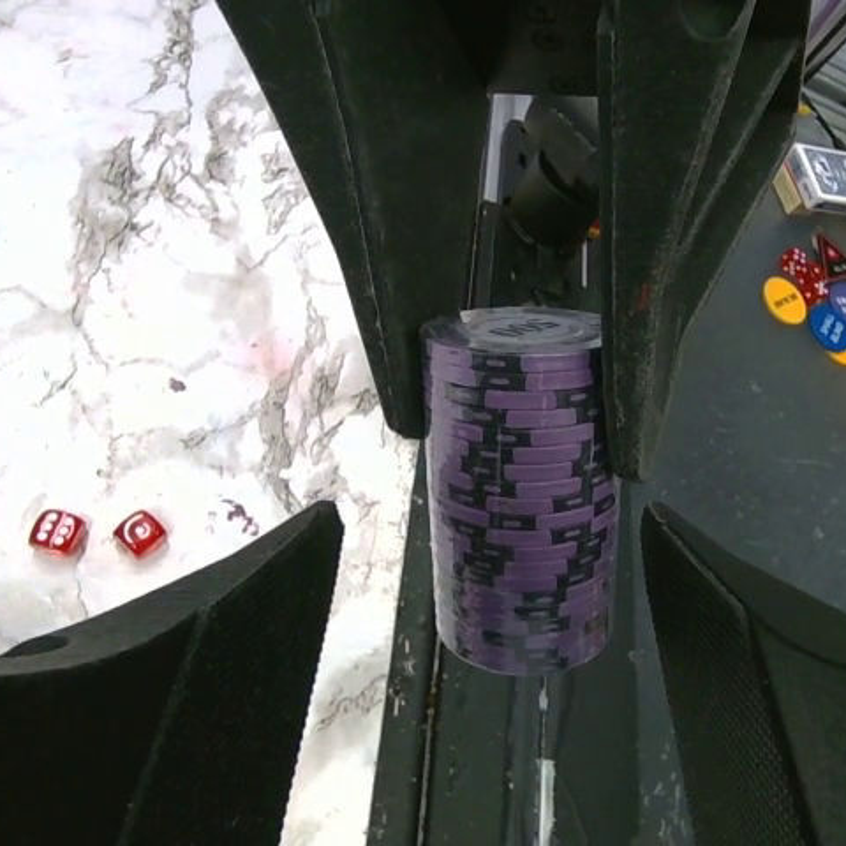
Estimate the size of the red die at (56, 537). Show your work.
Physical size ≈ 2.0 cm
Edge pixels: (50, 554), (67, 512)
Size in pixels = sqrt((67 - 50)^2 + (554 - 512)^2) = 45 px
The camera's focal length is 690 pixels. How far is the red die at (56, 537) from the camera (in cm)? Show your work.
Distance from the camera = focal length * physical size / size in pixels = 690 * 2.0 / 45 = 30.7 cm
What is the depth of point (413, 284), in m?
0.129
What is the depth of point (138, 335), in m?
0.379
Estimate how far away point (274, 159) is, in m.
0.462
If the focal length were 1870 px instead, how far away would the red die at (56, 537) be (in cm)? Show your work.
Distance from the camera = focal length * physical size / size in pixels = 1870 * 2.0 / 45 = 83.1 cm
